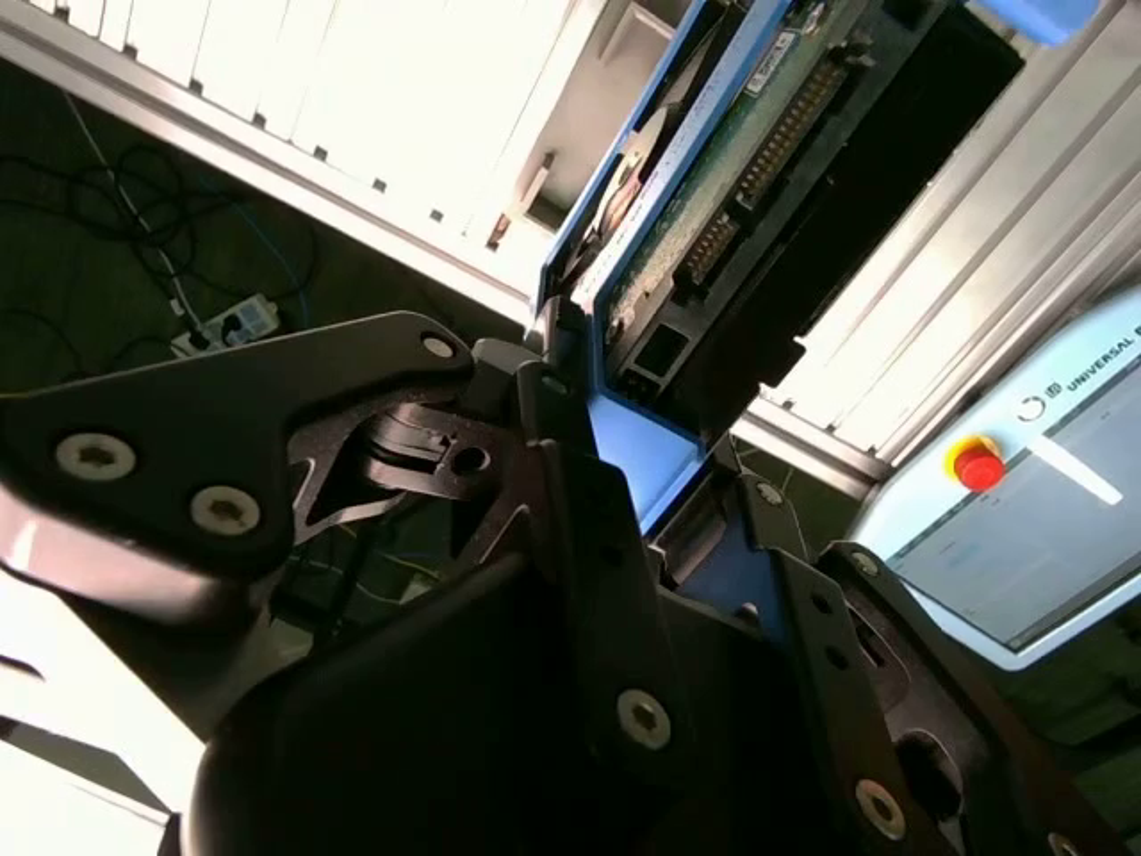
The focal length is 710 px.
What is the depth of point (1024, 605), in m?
0.553
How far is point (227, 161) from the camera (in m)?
0.438
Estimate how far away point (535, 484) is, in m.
0.094
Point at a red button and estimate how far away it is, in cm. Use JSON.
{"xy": [981, 468], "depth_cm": 47.0}
